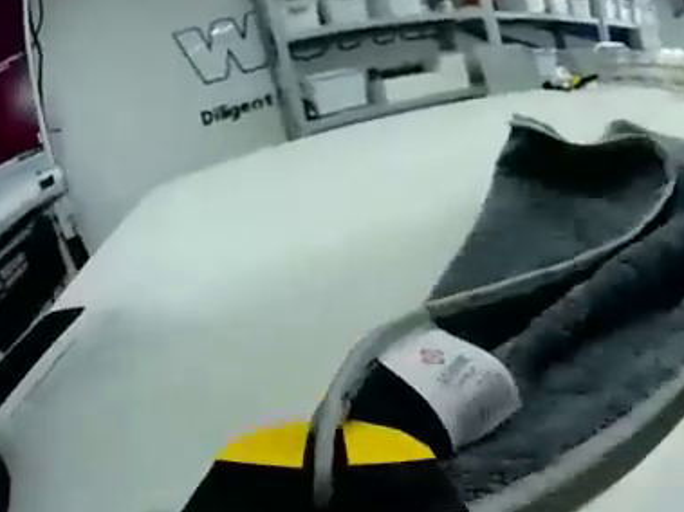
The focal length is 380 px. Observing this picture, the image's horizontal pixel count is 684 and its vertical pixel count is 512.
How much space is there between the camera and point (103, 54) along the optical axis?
2031mm

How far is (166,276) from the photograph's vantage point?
1.133 ft

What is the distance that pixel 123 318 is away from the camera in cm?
28.2

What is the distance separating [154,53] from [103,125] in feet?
2.055

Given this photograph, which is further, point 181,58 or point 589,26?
point 589,26

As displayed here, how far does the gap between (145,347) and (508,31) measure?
13.097 ft

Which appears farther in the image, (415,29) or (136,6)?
(415,29)

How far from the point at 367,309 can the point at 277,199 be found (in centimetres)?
32.7

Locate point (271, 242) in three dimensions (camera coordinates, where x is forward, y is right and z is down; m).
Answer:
(0.362, -0.067, -0.013)

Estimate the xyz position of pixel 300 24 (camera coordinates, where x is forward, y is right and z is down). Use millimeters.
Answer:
(2086, -245, -1459)

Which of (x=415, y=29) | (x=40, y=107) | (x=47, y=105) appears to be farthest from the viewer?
(x=415, y=29)

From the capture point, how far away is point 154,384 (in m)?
0.194

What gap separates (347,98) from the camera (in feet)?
7.956

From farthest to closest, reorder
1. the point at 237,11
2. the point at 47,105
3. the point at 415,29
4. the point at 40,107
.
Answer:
1. the point at 415,29
2. the point at 237,11
3. the point at 47,105
4. the point at 40,107

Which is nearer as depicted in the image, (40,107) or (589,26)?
(40,107)

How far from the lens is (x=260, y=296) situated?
266mm

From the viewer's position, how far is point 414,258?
0.267 meters

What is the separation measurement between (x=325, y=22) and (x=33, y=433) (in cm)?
264.8

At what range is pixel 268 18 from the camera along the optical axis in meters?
2.363

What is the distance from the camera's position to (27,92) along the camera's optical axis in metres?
0.195

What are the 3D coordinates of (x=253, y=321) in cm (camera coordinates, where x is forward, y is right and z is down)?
(23.7, -5.6, 4.2)

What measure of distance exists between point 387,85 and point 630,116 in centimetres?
206.6

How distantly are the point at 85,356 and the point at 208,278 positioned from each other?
0.126 meters
